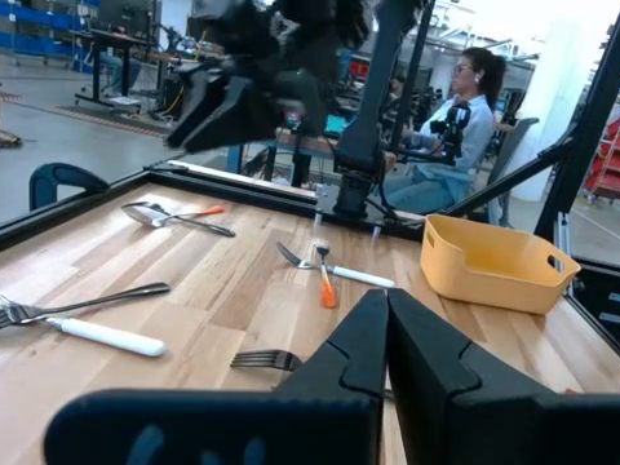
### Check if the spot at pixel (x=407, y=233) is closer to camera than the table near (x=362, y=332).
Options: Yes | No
No

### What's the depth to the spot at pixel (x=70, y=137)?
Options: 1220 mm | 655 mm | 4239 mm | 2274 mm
4239 mm

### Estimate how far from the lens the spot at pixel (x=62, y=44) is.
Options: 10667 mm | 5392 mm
5392 mm

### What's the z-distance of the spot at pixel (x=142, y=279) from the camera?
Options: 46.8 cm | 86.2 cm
46.8 cm

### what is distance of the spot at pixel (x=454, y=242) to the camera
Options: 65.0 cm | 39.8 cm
65.0 cm

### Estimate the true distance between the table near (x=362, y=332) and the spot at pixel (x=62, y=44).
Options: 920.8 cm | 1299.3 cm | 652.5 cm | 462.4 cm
652.5 cm

